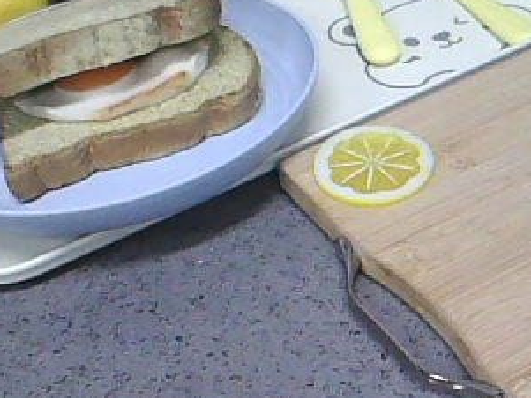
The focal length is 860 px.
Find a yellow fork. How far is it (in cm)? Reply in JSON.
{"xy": [362, 11], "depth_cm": 53.1}
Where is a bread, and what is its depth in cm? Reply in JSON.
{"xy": [67, 37], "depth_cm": 41.4}
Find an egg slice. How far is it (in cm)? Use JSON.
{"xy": [122, 87], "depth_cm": 43.6}
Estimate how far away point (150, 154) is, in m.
0.437
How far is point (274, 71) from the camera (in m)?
0.478
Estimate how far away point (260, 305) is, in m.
0.387
